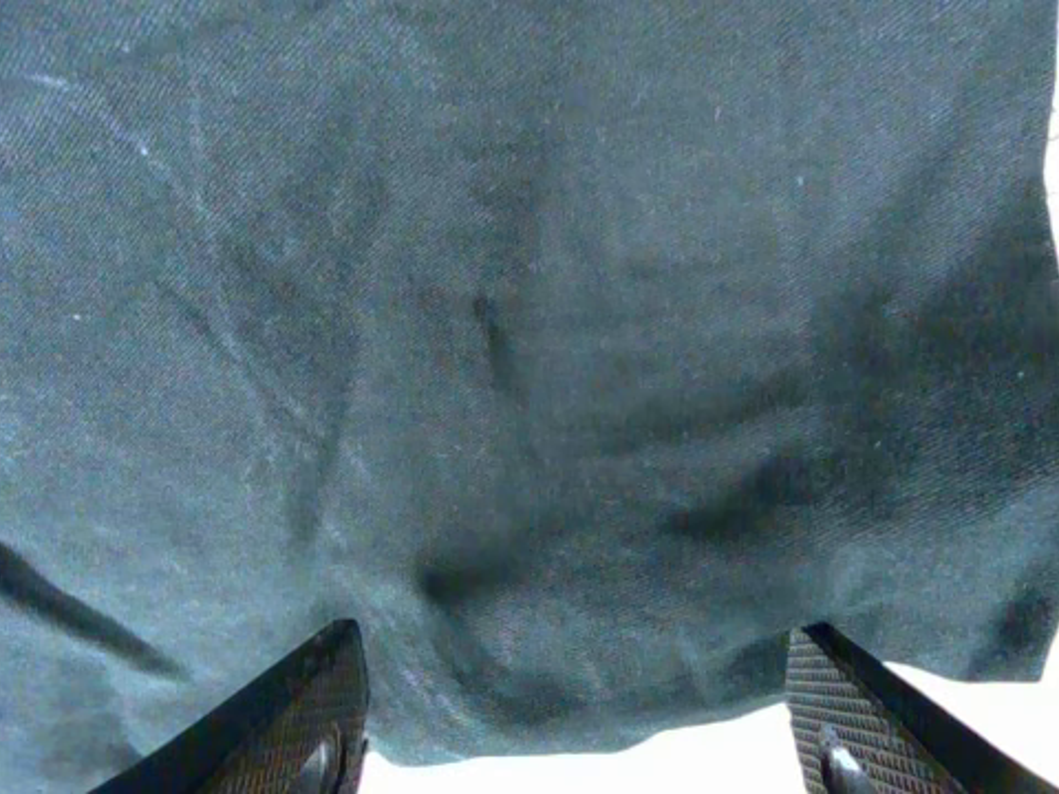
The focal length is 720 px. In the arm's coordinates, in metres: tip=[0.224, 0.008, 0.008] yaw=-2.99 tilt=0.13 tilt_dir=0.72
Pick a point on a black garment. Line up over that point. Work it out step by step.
Black garment: pixel (495, 327)
Going straight down, the gripper lands at: (605, 560)
Offset right in the image ≈ -0.015 m
Offset up in the image ≈ 0.038 m
Image right, in the arm's axes = (cos(yaw), sin(yaw)) = (cos(-2.99), sin(-2.99)) = (-0.989, -0.151)
Image up, in the arm's axes = (-sin(yaw), cos(yaw)) = (0.151, -0.989)
Move = offset right × image right + offset up × image up = -0.015 × (-0.989, -0.151) + 0.038 × (0.151, -0.989) = (0.021, -0.035) m
Goal = tip + move = (0.224, 0.008) + (0.021, -0.035) = (0.245, -0.027) m
Distance to move = √(0.021² + (-0.035)²) = 0.041 m
Lined up before the move (within 0.02 m)? 0.041 ≥ 0.02, so no
